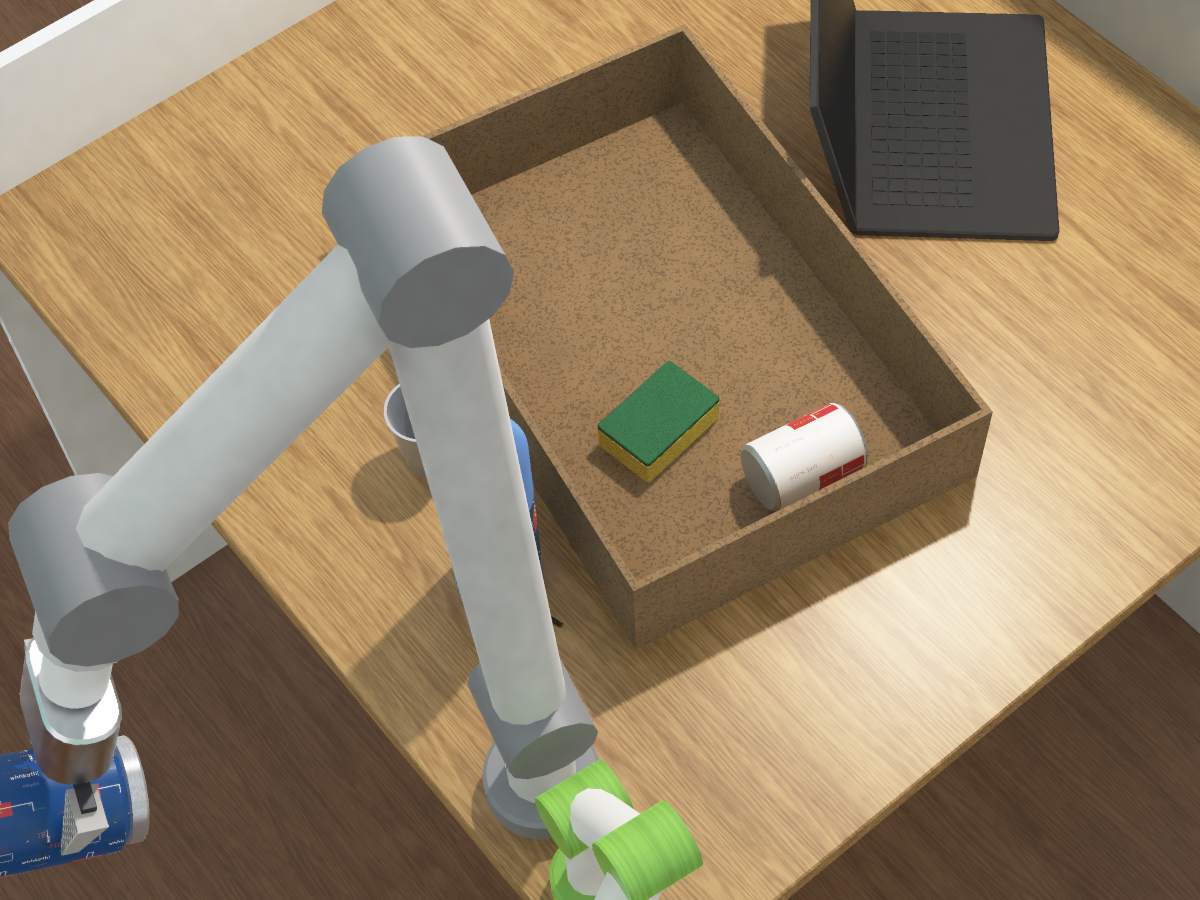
1. depth of the surface at [311, 503]
Give it in meters.
approximately 2.04 m
2. depth of the sponge at [658, 421]
Give it in meters.
approximately 2.03 m
3. depth of the surface at [346, 269]
Give it in meters.
approximately 1.14 m
4. depth of the jar at [45, 805]
Give it in meters.
approximately 1.44 m
5. depth of the can at [804, 456]
Give it in meters.
approximately 1.96 m
6. depth of the laptop at [935, 121]
Give it in meters.
approximately 2.27 m
7. Say which is nearer to the lens: the surface at [460, 140] or the surface at [55, 656].
the surface at [55, 656]
